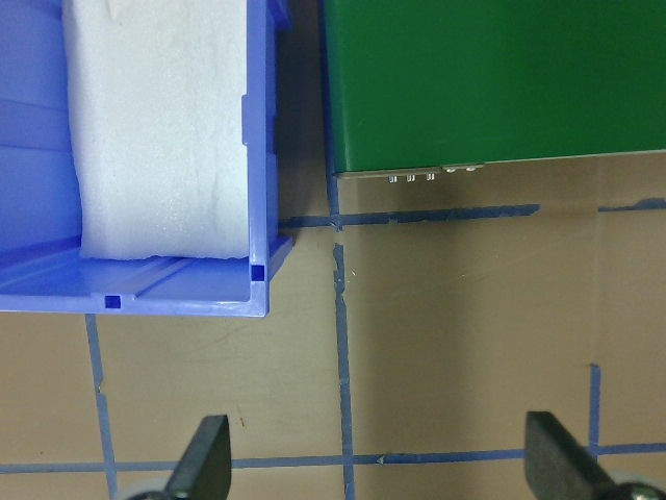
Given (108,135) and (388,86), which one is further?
(108,135)

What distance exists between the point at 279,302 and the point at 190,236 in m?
0.10

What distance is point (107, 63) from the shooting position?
0.39 m

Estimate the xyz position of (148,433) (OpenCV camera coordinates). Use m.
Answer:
(-0.187, 0.182, 0.482)

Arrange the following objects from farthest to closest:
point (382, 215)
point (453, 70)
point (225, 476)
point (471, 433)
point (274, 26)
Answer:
1. point (471, 433)
2. point (382, 215)
3. point (274, 26)
4. point (453, 70)
5. point (225, 476)

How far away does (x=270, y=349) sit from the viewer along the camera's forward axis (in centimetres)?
46.4

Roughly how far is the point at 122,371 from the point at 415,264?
0.30 meters

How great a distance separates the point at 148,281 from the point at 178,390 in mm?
170

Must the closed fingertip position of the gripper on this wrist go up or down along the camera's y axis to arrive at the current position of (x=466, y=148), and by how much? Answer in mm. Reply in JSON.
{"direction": "up", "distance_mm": 134}

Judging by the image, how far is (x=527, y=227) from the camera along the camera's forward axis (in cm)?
44.0

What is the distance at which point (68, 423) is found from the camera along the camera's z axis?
482 mm

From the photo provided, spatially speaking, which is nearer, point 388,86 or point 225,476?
point 225,476

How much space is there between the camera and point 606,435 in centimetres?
47.1

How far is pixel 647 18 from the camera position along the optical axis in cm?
34.3

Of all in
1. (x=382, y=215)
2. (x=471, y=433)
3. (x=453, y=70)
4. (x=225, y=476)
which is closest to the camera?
(x=225, y=476)

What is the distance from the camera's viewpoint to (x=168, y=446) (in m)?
0.48

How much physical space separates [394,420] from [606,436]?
20.7 cm

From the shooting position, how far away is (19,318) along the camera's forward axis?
0.47 m

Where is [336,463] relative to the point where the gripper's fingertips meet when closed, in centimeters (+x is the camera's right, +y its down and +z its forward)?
(-1.2, 15.3, 32.1)

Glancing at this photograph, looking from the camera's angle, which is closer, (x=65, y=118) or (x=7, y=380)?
(x=65, y=118)

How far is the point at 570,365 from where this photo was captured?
1.509ft

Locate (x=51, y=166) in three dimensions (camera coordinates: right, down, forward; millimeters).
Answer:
(-228, -69, 386)

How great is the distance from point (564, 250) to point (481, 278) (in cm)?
7.9

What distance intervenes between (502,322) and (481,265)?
5.9cm

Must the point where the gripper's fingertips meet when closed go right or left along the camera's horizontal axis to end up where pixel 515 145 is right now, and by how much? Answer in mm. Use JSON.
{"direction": "right", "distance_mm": 120}

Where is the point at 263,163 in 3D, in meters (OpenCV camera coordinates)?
(-0.044, -0.055, 0.297)

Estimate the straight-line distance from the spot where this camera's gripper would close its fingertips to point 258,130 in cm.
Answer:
19.6
